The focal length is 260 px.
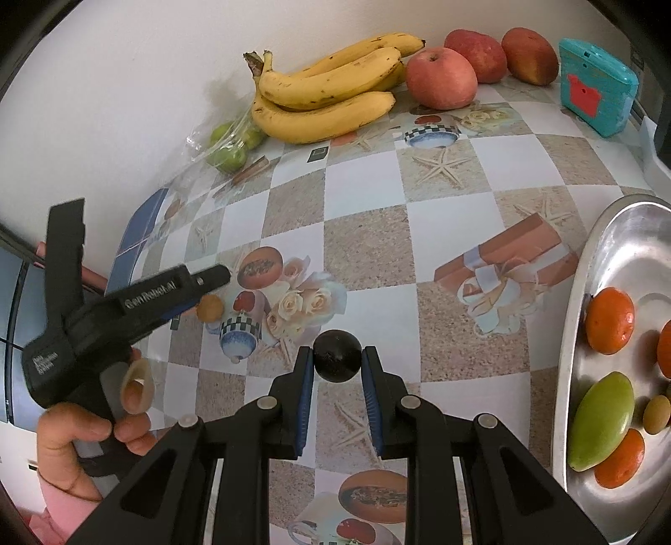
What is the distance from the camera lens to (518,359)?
114 mm

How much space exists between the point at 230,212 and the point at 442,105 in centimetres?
25.3

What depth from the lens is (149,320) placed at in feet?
0.361

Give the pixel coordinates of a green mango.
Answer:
(602,421)

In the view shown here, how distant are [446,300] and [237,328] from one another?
0.547ft

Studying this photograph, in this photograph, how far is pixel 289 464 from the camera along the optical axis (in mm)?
148

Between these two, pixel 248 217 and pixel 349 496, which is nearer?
pixel 349 496

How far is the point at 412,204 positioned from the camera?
17.4 cm

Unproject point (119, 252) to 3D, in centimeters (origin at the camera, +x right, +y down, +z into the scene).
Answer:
(-56.4, -9.4, 49.5)

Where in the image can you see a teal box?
[598,92]

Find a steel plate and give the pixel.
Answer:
(587, 294)

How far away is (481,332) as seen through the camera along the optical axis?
129 mm

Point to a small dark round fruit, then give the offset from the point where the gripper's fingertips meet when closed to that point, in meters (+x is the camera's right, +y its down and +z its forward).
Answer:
[338, 355], offset (0.001, -0.006, -0.014)

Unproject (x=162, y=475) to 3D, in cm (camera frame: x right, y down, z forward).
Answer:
(-4.8, 5.2, 4.5)

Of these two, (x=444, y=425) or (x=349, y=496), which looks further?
(x=349, y=496)

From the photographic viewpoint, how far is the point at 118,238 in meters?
0.654

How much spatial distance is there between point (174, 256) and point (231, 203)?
11.3 centimetres

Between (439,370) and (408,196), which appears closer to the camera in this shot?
(439,370)

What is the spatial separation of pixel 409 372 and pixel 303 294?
0.095 metres

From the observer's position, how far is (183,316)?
9.93 inches

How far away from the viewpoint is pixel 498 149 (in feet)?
0.509
